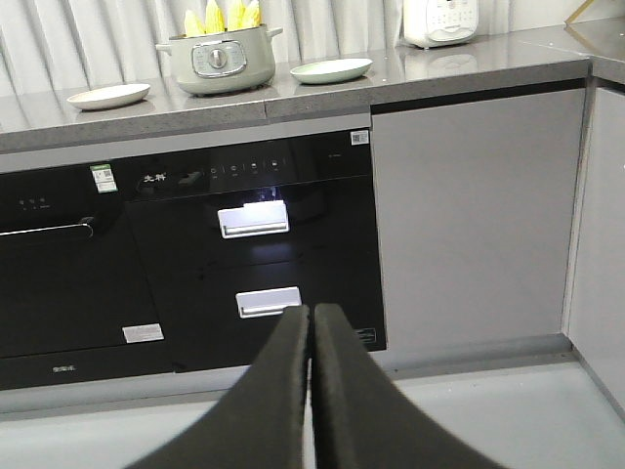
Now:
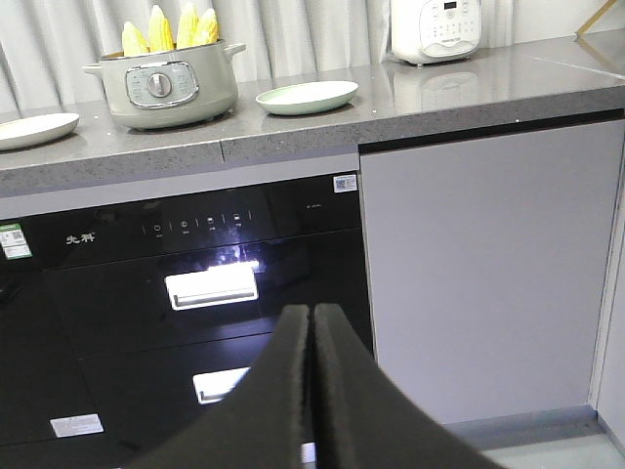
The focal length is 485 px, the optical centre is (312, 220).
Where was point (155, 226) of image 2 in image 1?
[212, 169]
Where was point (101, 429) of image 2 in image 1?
[161, 337]
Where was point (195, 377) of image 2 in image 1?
[238, 295]
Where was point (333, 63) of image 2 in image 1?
[353, 48]
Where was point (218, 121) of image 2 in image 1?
[260, 89]
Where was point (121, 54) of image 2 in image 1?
[185, 35]
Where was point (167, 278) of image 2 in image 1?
[219, 212]
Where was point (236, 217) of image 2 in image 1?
[274, 163]
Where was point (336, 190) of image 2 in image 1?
[352, 142]
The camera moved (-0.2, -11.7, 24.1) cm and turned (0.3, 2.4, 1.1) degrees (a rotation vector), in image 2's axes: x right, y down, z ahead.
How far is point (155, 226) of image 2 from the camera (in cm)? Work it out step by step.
In image 1: (212, 169)
Lens distortion: small
Corrected for the turn = (212, 169) rotated by (-0.3, -2.4, -1.1) degrees = (190, 173)
Shift in y = 173 - 226 = -53 px
Pixels from centre = 173 - 220 = -47 px
Depth = (focal length · move down - pixels from centre · move ahead) / shift = (485 · (-11.7) - (-47) · 24.1) / (-53) = (-5674.5 - (-1132.7)) / (-53) = -4541.8 / (-53) = 85.7 cm
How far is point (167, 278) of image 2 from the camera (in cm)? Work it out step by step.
In image 1: (219, 212)
Lens distortion: small
Corrected for the turn = (219, 212) rotated by (-0.3, -2.4, -1.1) degrees = (198, 216)
Shift in y = 216 - 278 = -62 px
Pixels from centre = 216 - 220 = -4 px
Depth = (focal length · move down - pixels from centre · move ahead) / shift = (485 · (-11.7) - (-4) · 24.1) / (-62) = (-5674.5 - (-96.4)) / (-62) = -5578.1 / (-62) = 90.0 cm
